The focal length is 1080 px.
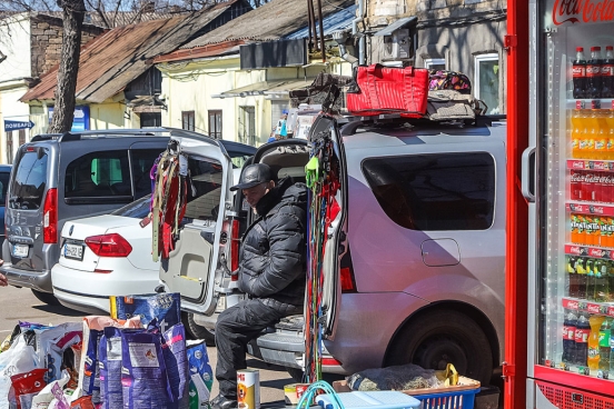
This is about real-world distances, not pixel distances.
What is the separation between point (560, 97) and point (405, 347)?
2.21 m

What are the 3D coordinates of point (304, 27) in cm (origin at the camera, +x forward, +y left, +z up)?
(2408, 6, 394)

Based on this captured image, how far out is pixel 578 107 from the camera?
609 centimetres

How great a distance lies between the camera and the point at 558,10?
6136mm

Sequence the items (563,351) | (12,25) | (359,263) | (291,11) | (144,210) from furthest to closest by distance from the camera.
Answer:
(12,25), (291,11), (144,210), (359,263), (563,351)

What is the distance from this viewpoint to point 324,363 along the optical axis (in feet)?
24.1

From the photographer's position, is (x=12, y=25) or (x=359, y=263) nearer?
(x=359, y=263)

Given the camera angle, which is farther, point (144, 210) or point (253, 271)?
point (144, 210)

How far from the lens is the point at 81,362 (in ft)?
20.8

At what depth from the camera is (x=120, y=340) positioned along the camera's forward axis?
20.6ft

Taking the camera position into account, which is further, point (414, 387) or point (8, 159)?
point (8, 159)

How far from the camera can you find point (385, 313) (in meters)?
7.37

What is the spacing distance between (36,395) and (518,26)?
367 cm

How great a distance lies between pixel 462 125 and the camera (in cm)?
813

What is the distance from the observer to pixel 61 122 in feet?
66.2

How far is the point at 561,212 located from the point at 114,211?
6.89 meters

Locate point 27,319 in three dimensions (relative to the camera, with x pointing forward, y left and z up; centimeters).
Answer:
(1256, 329, -135)

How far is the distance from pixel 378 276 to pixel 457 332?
2.77 ft

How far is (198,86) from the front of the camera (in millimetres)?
26856

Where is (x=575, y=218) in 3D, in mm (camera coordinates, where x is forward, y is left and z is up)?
(6111, -1507, -79)

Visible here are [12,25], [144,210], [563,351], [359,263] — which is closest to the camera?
[563,351]

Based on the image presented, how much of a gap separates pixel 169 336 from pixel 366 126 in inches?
88.0

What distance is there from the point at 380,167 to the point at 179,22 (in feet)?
90.0
